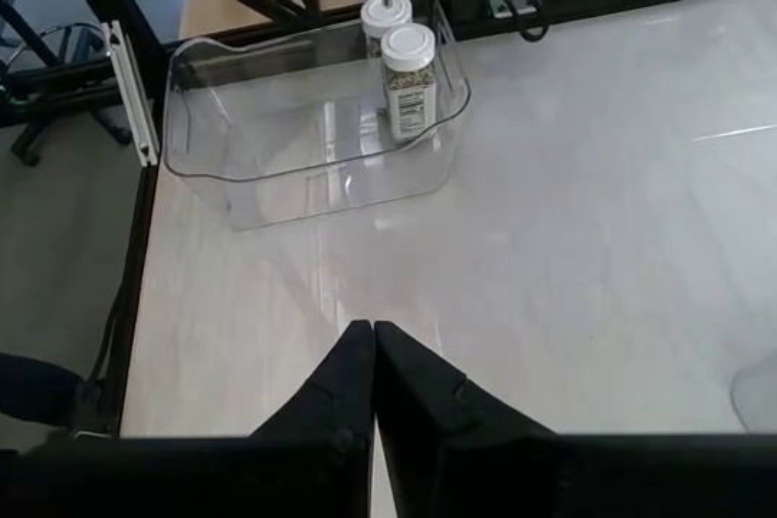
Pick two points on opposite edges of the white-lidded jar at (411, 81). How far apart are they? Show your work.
Real span ≈ 4.5 cm
Edge pixels: (384, 82), (435, 81)
Span in the image = √((435 - 384)² + (82 - 81)²) = 51 px
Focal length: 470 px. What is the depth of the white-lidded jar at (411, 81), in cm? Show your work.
Distance = focal length × real span / span in the image = 470 × 4.5 / 51 = 41.5 cm
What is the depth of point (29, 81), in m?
0.60
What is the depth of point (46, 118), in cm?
61.4
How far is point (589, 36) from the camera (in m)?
0.50
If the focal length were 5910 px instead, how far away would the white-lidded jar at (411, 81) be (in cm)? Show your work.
Distance = focal length × real span / span in the image = 5910 × 4.5 / 51 = 521.5 cm
